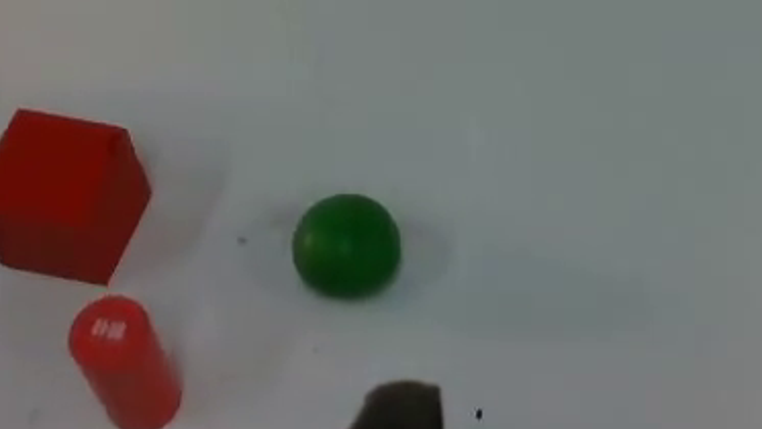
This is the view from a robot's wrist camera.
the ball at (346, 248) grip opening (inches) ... 1.8
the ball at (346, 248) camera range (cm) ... 50.0
